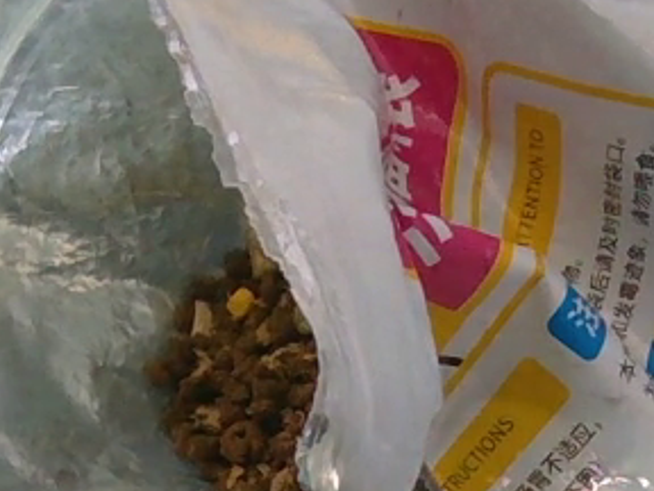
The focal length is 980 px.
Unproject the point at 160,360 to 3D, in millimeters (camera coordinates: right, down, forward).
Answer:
(-48, 34, 287)

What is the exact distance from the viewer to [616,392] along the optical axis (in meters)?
0.166

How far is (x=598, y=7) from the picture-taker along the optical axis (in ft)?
0.542

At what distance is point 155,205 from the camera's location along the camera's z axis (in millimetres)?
276

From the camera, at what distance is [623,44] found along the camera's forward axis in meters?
0.165

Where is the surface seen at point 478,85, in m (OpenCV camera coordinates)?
(0.026, -0.027, 0.167)

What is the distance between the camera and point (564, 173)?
6.58 inches

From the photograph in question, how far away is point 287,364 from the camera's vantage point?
0.899 ft

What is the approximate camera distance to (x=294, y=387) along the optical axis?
0.273 m

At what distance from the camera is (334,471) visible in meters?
0.103

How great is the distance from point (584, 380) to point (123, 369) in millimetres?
156

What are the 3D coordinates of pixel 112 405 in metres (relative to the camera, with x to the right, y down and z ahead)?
(-0.061, 0.046, 0.279)

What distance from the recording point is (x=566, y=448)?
0.542 ft
